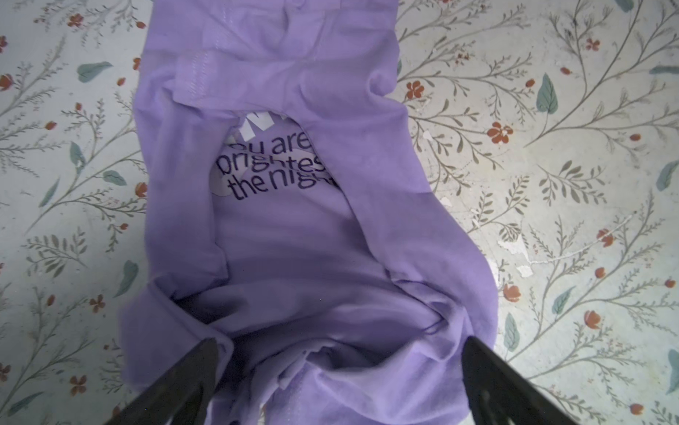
Is the surface at (60, 398) in front of the surface at (157, 386), as seen from the camera? no
Checking: how far is the surface at (421, 87) from my camera right now? No need to be exact. Reply in plain English. Maybe 0.21 meters.
Give the depth of the surface at (553, 239) relative to the camera. No need to be exact. Reply in plain English. About 0.19 meters.
distance from camera to the surface at (156, 368)? No need to be exact. Reply in plain English. Approximately 0.12 meters.
please estimate depth for the surface at (528, 376)
No need to be exact. Reply in plain English. 0.17 meters.
what's the real distance the surface at (211, 371) to the surface at (421, 87)
No need to be exact. Reply in plain English. Looks like 0.22 meters.
